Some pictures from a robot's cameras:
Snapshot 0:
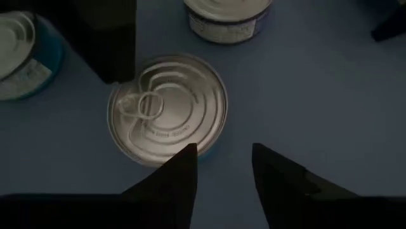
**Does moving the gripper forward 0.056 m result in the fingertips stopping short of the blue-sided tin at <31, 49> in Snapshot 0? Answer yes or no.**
yes

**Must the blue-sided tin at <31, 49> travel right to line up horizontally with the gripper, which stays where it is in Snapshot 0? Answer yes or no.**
yes

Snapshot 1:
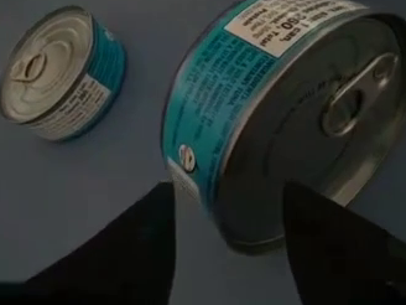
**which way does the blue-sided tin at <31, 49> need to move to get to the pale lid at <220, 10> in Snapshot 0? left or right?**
right

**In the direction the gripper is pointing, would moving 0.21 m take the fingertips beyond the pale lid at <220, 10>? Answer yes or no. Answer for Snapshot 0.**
yes

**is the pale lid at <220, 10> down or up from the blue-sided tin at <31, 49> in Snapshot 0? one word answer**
up

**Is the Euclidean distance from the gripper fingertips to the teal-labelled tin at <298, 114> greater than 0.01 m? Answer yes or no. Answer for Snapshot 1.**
yes

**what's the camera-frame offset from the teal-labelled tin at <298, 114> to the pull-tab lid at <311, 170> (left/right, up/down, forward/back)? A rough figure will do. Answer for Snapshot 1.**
right by 0.01 m, down by 0.02 m, forward by 0.02 m

